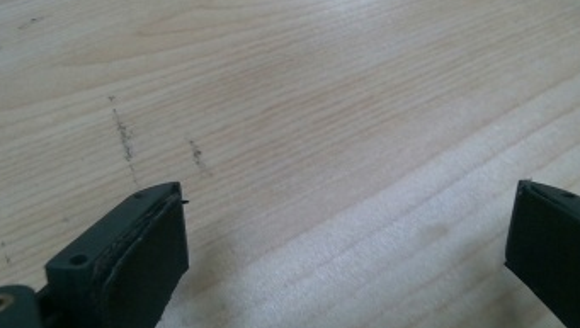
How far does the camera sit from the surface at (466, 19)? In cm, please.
14.4
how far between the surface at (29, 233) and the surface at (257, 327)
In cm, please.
7.8
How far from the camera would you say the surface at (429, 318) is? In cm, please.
9.7
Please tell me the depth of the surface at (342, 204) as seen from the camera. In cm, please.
11.4
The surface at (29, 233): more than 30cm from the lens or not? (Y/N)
N
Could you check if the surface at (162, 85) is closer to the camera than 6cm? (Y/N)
N
